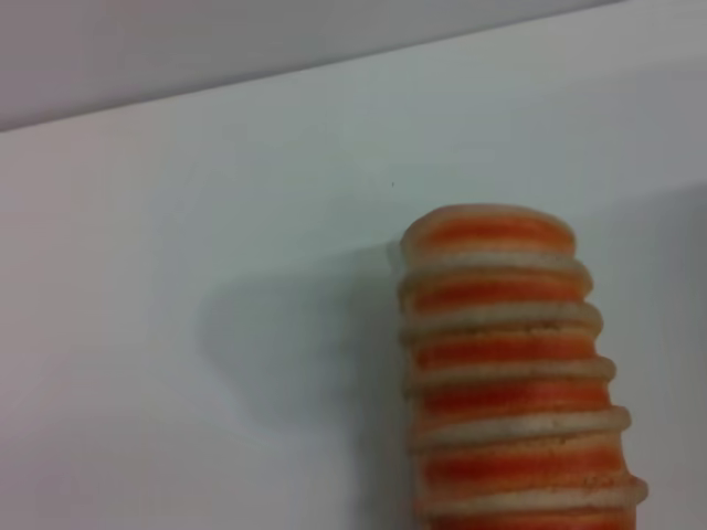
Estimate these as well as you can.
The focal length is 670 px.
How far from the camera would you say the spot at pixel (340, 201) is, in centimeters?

25.9 cm

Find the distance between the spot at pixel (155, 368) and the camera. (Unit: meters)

0.229 m

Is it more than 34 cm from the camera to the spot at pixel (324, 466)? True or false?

False

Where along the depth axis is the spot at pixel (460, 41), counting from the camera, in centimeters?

29.4 cm

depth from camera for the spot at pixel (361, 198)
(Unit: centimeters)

26.0 cm

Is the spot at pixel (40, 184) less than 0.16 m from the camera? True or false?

False

